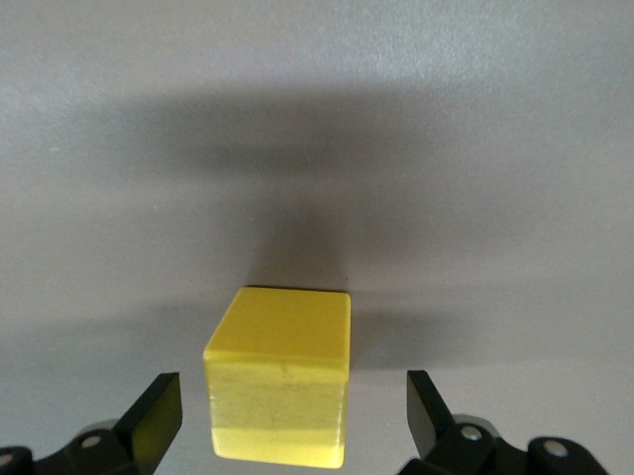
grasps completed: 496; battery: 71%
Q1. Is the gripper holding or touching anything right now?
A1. No, it appears to be empty.

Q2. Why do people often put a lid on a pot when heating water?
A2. A lid keeps heat and steam in, so the water boils sooner.

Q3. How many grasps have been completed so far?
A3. 496 grasps

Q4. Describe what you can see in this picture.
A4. A yellow block sits on a smooth grey surface, with two black gripper fingers at the bottom of the view and soft shadows behind the block.

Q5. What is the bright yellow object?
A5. It looks like a plain yellow block with slightly rounded edges.

